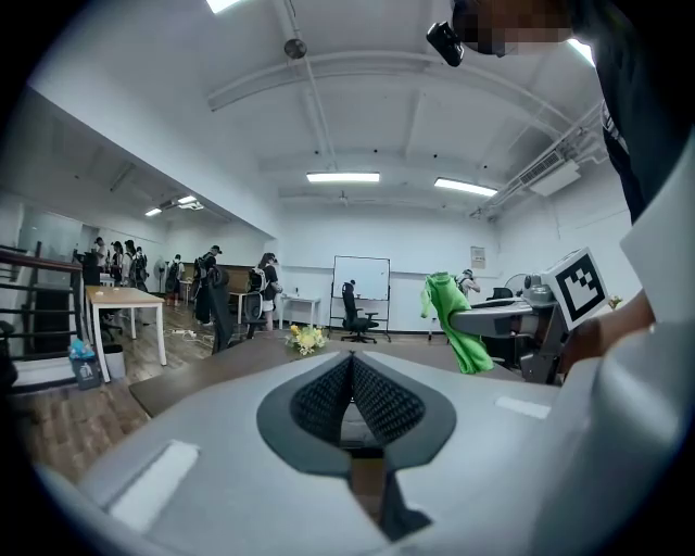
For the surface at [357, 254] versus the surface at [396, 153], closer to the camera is the surface at [396, 153].
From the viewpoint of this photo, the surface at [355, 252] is 375 centimetres away.
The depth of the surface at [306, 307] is 391 centimetres.
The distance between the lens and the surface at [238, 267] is 400 centimetres.
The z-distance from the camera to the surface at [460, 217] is 358 centimetres.
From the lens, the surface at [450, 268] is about 351 centimetres away.
